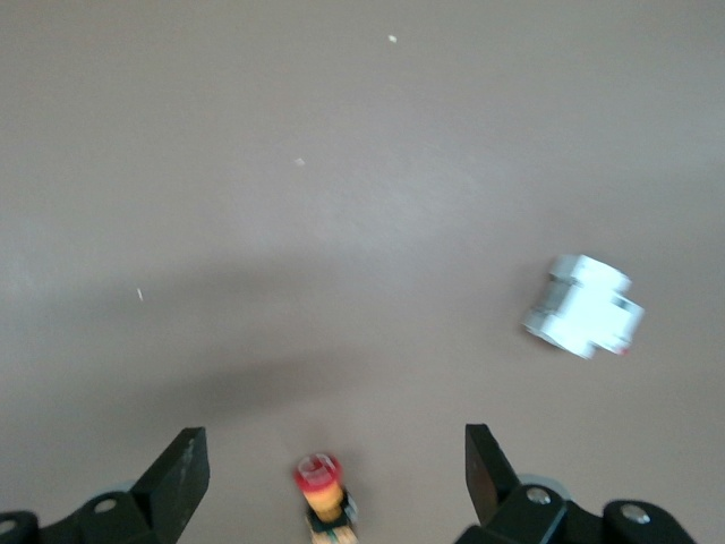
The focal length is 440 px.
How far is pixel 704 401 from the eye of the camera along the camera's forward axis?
1.362 ft

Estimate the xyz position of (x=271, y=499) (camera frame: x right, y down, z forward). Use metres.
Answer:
(-0.080, 0.193, 0.372)

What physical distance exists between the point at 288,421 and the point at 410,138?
0.26 m

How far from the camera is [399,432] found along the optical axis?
1.253ft

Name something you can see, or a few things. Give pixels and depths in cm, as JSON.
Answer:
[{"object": "small white block", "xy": [583, 307], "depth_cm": 35.7}]

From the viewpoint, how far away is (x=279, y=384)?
36.7 cm

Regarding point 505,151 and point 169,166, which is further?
point 505,151

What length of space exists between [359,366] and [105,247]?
225 millimetres

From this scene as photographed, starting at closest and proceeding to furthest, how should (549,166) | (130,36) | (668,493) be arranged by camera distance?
(130,36)
(549,166)
(668,493)

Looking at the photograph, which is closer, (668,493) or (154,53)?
(154,53)

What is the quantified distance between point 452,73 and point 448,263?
160mm

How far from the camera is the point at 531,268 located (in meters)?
0.39

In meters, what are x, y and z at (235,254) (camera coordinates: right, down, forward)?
(-0.105, -0.016, 0.356)

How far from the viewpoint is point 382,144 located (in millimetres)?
364

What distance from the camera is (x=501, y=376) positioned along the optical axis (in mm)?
390

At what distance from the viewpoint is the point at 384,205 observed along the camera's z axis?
36.7 centimetres

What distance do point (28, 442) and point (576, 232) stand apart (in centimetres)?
48.8

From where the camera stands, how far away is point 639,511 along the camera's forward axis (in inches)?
3.72
